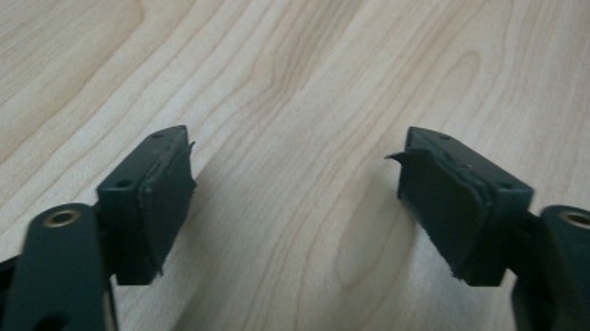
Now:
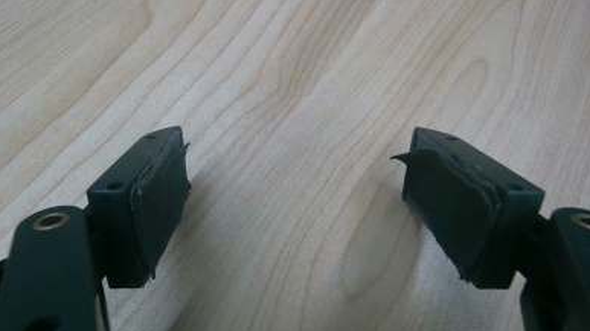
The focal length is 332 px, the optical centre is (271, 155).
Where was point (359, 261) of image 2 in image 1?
[353, 252]
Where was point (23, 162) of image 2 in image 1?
[19, 161]
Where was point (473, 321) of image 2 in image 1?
[464, 307]
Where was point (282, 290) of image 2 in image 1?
[278, 282]
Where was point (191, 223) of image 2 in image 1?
[187, 218]
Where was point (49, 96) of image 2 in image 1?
[43, 95]
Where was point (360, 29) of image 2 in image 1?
[352, 23]
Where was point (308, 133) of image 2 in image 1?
[302, 127]
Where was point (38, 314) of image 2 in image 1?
on the gripper
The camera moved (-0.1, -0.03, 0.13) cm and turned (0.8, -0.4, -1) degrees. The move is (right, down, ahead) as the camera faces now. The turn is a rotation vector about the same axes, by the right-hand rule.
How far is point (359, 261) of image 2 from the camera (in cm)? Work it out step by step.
Match in image 1: (353, 252)
Lens distortion: small
Corrected for the turn = (353, 252) rotated by (-0.8, 0.4, 1) degrees = (354, 259)
Parallax in x = 354 − 359 = -5 px, too small to triangulate
Depth by eye ≈ 9.6 cm
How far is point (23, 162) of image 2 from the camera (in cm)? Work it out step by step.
Match in image 1: (19, 161)
Lens distortion: small
Corrected for the turn = (19, 161) rotated by (-0.8, 0.4, 1) degrees = (22, 161)
Parallax in x = 22 − 23 = -1 px, too small to triangulate
Depth by eye ≈ 10.9 cm
